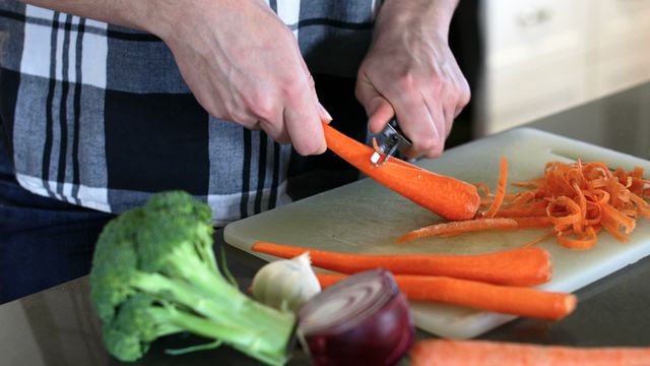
Q1. Is the vegetable peeler at 389,143 nearer the camera than the garlic bulb at 285,283, or is it the reverse?
A1. garlic bulb

Q2. I need to know which is nearer the camera, the spot at pixel 22,285 or the spot at pixel 203,266.
A2. spot at pixel 203,266

Q3. How far is the carrot at 433,264 from me, looking through this camera? Give it in mm. Roughly is fine. Digits only.
A3. 863

Q4. distance from camera to the spot at pixel 261,115? Give it in mm. Roughly is fine. Digits only.
A4. 966

Q5. how far away is the spot at pixel 592,272 from the camera in this shot
Give it in mm. Roughly is fine. Digits only.
A5. 878

